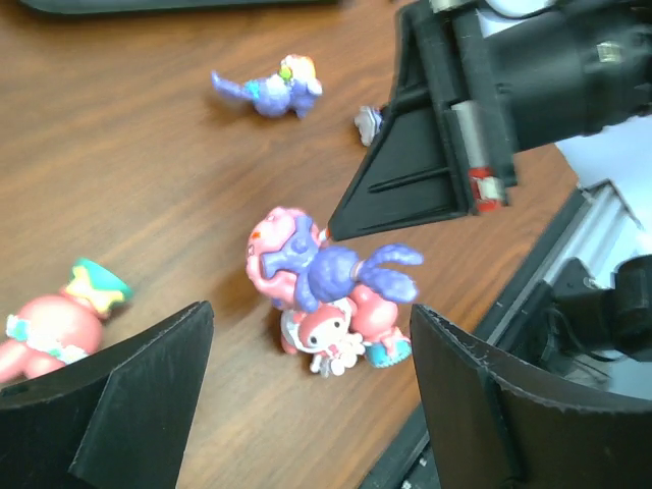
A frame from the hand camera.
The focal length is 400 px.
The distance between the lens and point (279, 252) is 22.1 cm.
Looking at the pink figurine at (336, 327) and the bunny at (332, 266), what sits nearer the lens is the bunny.
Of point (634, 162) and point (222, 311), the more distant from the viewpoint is point (634, 162).
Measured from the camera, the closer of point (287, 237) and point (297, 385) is point (287, 237).
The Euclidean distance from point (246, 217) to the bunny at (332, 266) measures 12.2 cm.
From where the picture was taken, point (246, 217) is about 31.2 cm away.
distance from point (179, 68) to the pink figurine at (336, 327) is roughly 24.2 cm
